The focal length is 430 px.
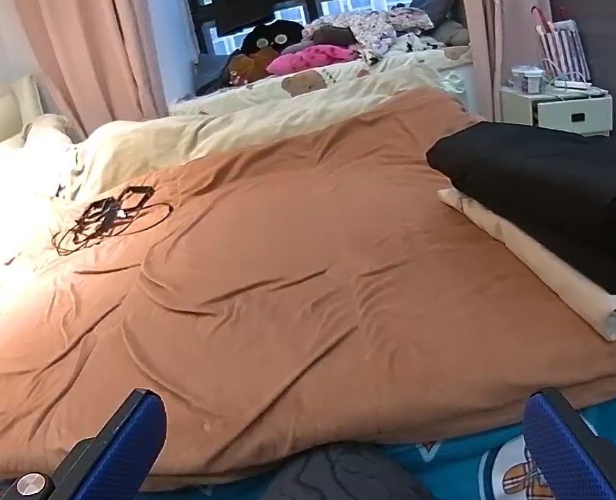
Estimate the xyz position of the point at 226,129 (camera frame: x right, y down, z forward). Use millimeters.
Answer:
(-285, -415, 1427)

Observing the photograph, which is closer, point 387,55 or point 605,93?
point 605,93

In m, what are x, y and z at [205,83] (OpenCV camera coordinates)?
(-0.595, -0.949, 2.281)

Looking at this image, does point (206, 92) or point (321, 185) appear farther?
point (206, 92)

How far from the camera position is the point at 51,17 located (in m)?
1.56

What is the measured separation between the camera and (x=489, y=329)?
412 millimetres

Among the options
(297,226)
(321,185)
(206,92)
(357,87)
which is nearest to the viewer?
(297,226)

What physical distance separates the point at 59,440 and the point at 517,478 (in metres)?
0.54

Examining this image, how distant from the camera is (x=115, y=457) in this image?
83 millimetres

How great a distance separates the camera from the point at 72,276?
0.85 meters

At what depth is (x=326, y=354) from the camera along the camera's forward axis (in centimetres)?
43.7

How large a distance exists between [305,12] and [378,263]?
246.8 centimetres

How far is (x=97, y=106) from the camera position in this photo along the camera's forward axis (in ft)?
5.92

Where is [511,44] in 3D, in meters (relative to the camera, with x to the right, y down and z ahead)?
(0.881, -0.924, 1.598)

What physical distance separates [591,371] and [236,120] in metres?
1.35

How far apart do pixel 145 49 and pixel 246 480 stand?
1.87 meters

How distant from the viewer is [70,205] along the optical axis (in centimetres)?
122.1

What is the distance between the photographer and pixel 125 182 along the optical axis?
4.152 ft

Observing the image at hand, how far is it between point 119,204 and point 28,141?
33.97 inches

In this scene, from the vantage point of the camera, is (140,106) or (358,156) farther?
(140,106)

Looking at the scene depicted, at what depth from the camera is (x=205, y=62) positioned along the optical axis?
2422 mm

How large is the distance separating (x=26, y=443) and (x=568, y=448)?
1.731 feet

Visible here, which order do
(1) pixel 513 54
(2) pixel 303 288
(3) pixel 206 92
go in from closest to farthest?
(2) pixel 303 288 → (1) pixel 513 54 → (3) pixel 206 92
